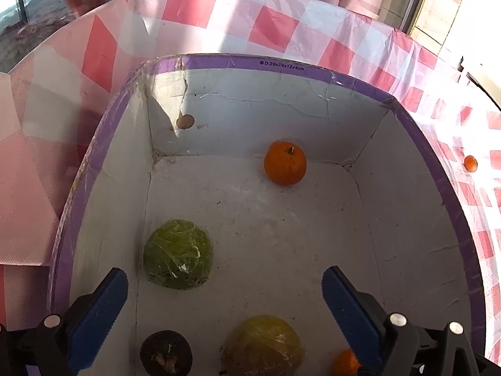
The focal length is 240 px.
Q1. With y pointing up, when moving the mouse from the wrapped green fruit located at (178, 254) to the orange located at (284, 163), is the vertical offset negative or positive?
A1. Positive.

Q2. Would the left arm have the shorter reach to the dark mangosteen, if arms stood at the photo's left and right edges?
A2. Yes.

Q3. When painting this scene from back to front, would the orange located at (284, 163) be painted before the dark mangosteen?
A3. Yes.

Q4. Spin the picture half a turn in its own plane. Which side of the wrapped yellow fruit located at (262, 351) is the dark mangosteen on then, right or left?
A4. Right.

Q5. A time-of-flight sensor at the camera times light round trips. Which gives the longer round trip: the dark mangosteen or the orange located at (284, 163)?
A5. The orange.

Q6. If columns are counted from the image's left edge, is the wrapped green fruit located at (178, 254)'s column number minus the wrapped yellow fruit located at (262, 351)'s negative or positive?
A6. Negative.

